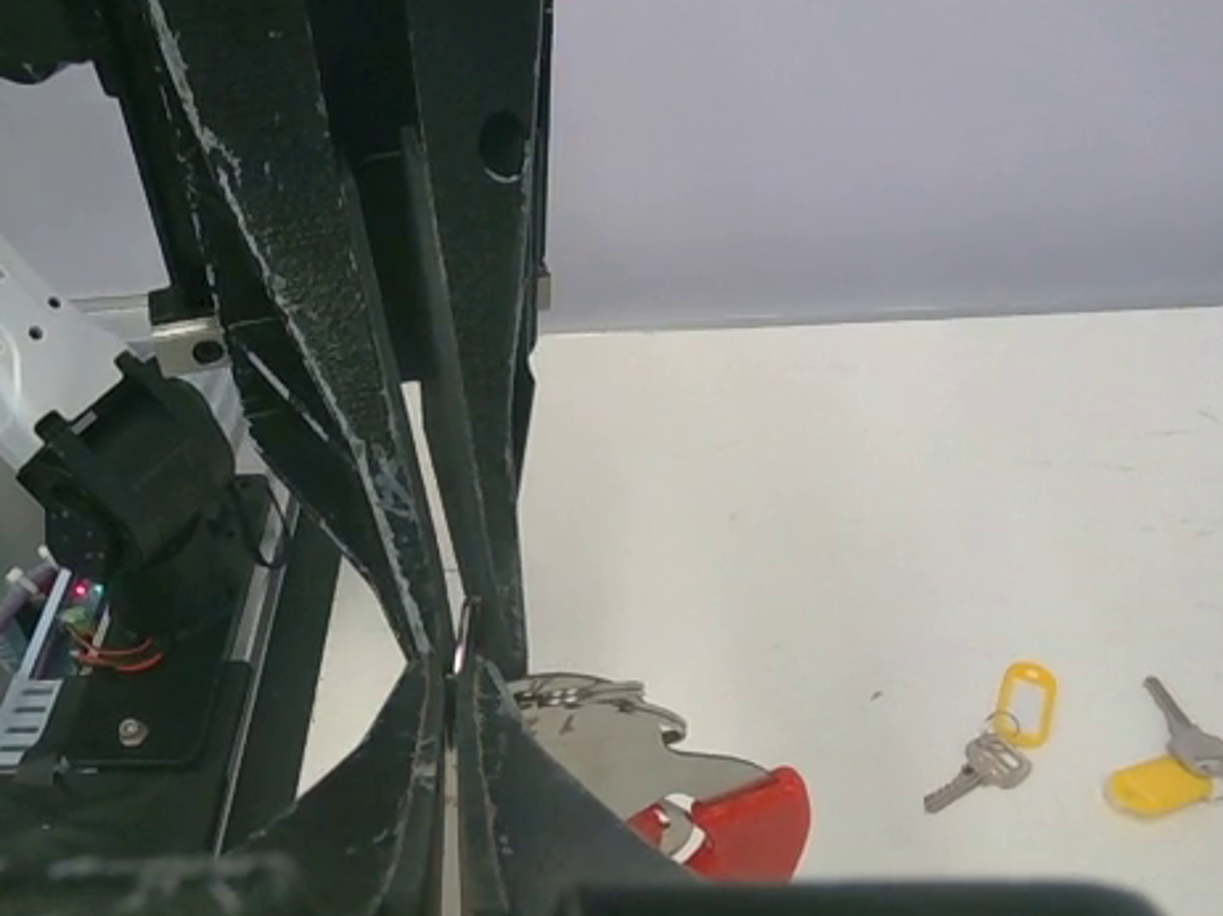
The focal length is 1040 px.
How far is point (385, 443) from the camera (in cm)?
15.1
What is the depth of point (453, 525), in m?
0.160
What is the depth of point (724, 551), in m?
0.554
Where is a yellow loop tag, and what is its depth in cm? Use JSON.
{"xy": [1020, 718], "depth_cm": 46.6}
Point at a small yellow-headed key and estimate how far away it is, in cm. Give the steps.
Position in the image: (1160, 784)
Edge pixels: (1112, 802), (1198, 774)
Span in the image = sqrt((1198 - 1112)^2 + (802 - 774)^2) = 90 px
Real span ≈ 4.0 cm
Distance from the camera = focal length * real span / span in the image = 1040 * 4.0 / 90 = 46.2 cm
